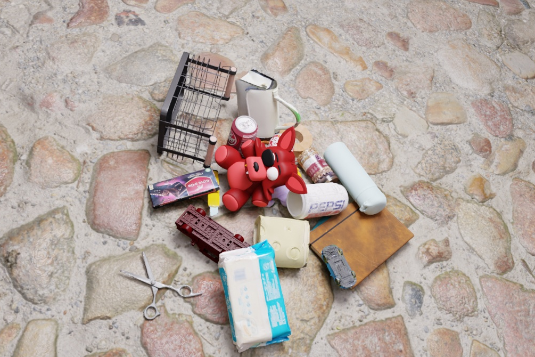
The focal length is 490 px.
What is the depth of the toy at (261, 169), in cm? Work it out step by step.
Opposite edges: (223, 203), (304, 182)
Actual size: about 19.1 cm
Size in the image = sqrt((304 - 223)^2 + (203 - 182)^2) = 84 px
Depth = focal length * actual size / size in the image = 490 * 19.1 / 84 = 111.4 cm
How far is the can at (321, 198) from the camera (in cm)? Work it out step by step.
Opposite edges: (286, 204), (348, 196)
Actual size: about 14.8 cm
Size in the image = sqrt((348 - 286)^2 + (204 - 196)^2) = 63 px
Depth = focal length * actual size / size in the image = 490 * 14.8 / 63 = 115.1 cm
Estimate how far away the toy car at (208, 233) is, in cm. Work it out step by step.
Opposite edges: (188, 207), (247, 247)
Actual size: about 15.5 cm
Size in the image = sqrt((247 - 188)^2 + (247 - 207)^2) = 71 px
Depth = focal length * actual size / size in the image = 490 * 15.5 / 71 = 107.0 cm
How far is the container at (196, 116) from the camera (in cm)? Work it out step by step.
Opposite edges: (207, 59), (177, 161)
Actual size: about 25.2 cm
Size in the image = sqrt((207 - 177)^2 + (161 - 59)^2) = 106 px
Depth = focal length * actual size / size in the image = 490 * 25.2 / 106 = 116.5 cm
